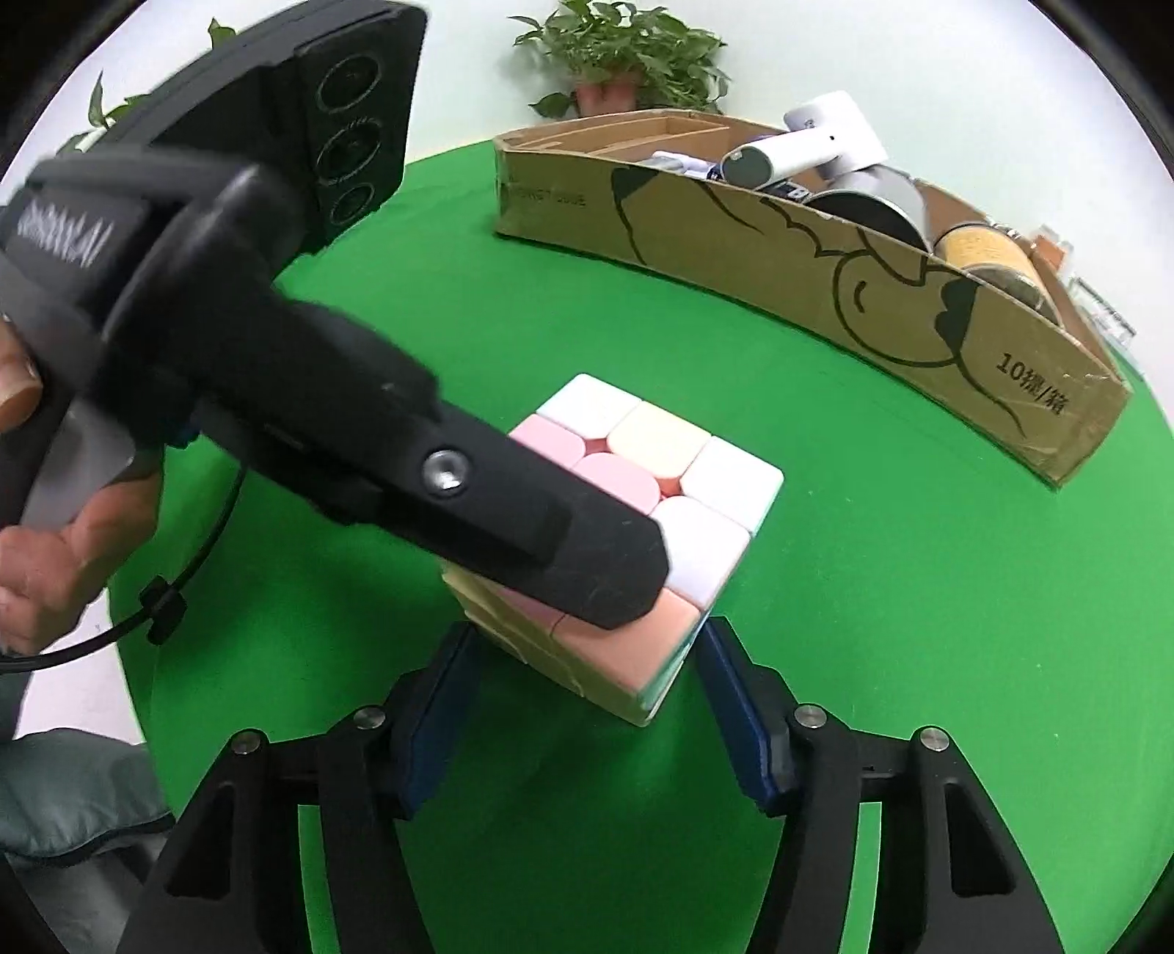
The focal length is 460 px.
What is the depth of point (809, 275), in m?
0.190
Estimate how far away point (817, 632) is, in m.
0.120
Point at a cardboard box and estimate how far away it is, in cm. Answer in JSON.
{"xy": [572, 183], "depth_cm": 23.0}
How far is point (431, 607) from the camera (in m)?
0.133
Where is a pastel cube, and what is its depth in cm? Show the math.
Position in the image: (727, 478)
Opposite edges: (694, 460), (771, 505)
Apparent span = √((771 - 694)² + (505 - 460)²) = 89 px
Physical span ≈ 1.9 cm
Depth = focal length · physical span / apparent span = 460 · 1.9 / 89 = 9.8 cm
